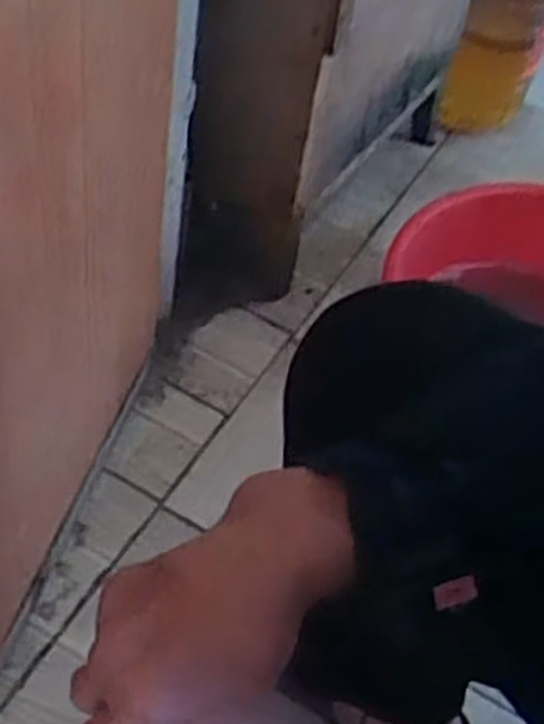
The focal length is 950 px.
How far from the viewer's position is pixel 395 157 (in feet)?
4.464

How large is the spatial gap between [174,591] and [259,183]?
27.75 inches

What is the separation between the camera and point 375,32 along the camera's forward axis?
1.036m

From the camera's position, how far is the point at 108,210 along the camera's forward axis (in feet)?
3.078

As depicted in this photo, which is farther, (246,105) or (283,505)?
(246,105)

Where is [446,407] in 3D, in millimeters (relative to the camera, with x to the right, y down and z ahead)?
(86, 24, 483)

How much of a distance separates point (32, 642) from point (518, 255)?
736mm

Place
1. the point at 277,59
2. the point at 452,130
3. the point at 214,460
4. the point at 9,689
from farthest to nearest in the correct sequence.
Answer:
1. the point at 452,130
2. the point at 214,460
3. the point at 277,59
4. the point at 9,689

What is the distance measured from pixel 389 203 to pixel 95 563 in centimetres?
67.5

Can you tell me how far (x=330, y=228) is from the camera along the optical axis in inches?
52.03

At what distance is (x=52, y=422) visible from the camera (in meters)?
0.861

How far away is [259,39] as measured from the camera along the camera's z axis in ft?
3.108

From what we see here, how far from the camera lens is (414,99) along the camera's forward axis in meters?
1.297

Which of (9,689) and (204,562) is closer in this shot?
(204,562)

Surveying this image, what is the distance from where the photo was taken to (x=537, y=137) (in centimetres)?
153.1

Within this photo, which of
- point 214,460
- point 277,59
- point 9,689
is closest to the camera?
point 9,689

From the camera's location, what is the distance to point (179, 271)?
3.604 feet

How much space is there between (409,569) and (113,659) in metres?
0.152

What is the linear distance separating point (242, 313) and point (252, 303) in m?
0.018

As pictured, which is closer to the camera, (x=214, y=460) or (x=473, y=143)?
(x=214, y=460)

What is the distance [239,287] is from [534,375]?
28.44 inches

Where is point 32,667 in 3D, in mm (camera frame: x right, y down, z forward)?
(-235, 300, 887)

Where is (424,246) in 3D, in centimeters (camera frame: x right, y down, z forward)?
(17.3, -12.8, 115.7)
